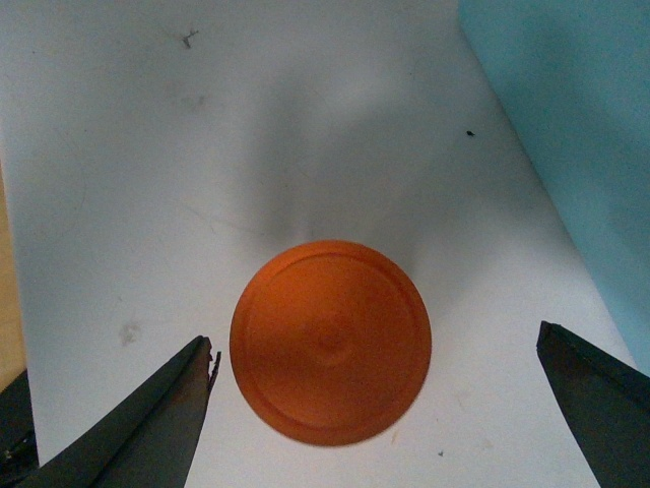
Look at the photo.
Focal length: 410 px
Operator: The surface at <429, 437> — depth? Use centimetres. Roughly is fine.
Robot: That's 16 centimetres.
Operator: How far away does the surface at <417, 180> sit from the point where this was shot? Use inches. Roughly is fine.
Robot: It's roughly 7 inches from the lens.
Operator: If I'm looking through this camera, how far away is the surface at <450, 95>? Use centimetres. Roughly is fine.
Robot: The surface at <450, 95> sits about 20 centimetres away.
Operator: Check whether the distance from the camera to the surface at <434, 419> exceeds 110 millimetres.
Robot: yes
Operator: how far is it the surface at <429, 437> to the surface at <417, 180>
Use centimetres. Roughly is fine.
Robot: I get 11 centimetres.
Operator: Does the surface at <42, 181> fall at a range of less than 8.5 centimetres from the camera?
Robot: no
